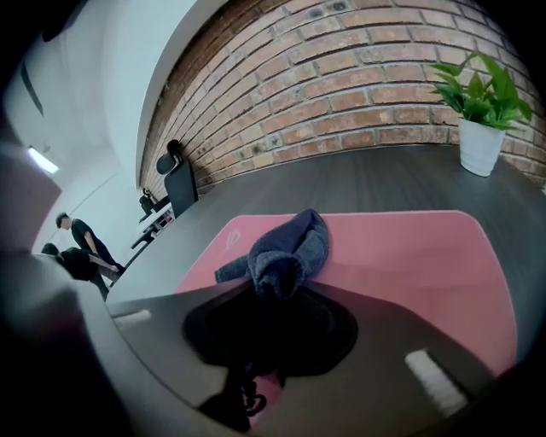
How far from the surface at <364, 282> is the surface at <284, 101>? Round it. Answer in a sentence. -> distance from the surface at <284, 101> to the surface at <364, 282> is roughly 49 centimeters
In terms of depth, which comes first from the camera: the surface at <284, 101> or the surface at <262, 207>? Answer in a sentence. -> Weighing the surface at <284, 101> against the surface at <262, 207> for camera distance, the nearer is the surface at <262, 207>.
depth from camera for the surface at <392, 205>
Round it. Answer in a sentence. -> Along the camera's viewing axis, the surface at <392, 205> is 14 centimeters out.
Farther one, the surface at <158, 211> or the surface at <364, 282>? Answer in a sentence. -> Between the surface at <158, 211> and the surface at <364, 282>, the object deeper in the scene is the surface at <158, 211>.
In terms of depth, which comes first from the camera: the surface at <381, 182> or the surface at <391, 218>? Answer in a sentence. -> When the surface at <381, 182> and the surface at <391, 218> are compared by distance to the camera, the closer is the surface at <391, 218>.
